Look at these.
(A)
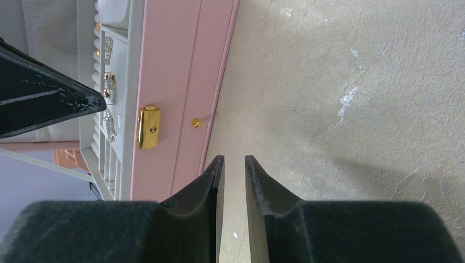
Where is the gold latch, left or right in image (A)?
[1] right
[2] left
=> [2] left
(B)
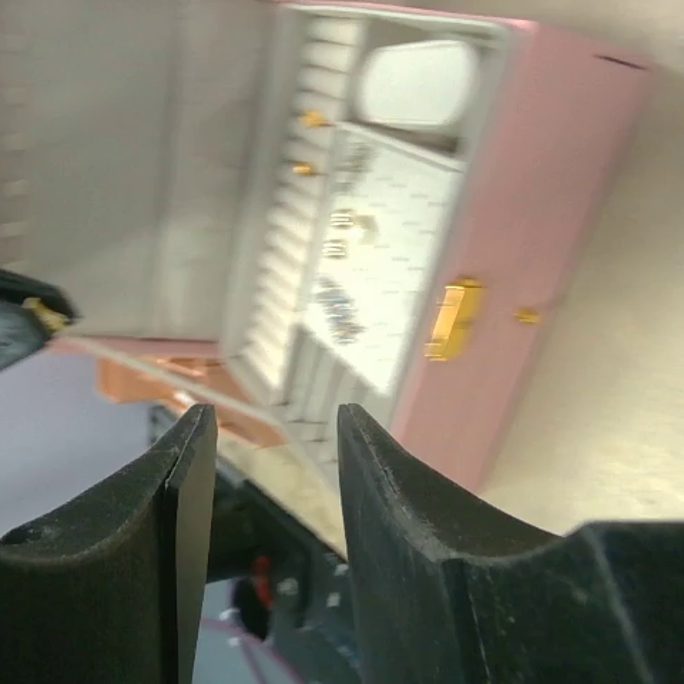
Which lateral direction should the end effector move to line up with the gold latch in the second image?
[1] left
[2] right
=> [2] right
